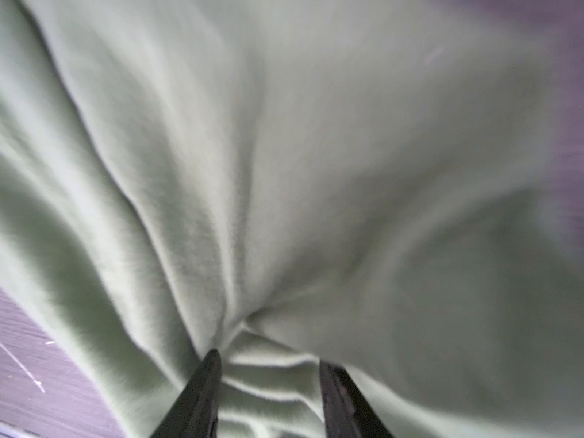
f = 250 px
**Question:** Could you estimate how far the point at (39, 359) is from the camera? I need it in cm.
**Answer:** 16.1 centimeters

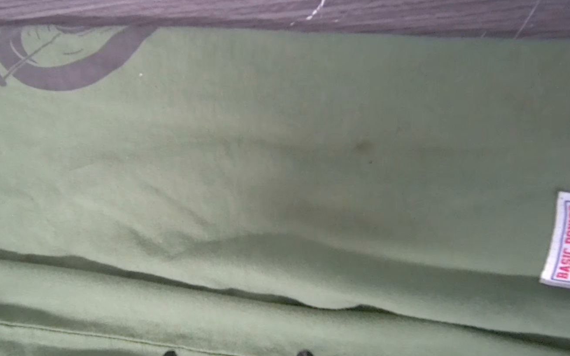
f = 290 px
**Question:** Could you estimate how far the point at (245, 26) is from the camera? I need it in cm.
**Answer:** 14.4 centimeters

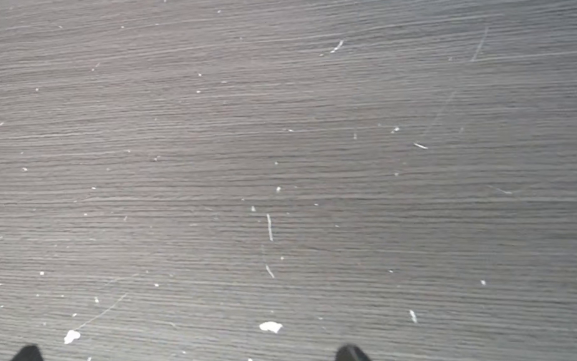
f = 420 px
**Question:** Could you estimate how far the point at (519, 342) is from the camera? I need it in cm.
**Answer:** 26.2 centimeters

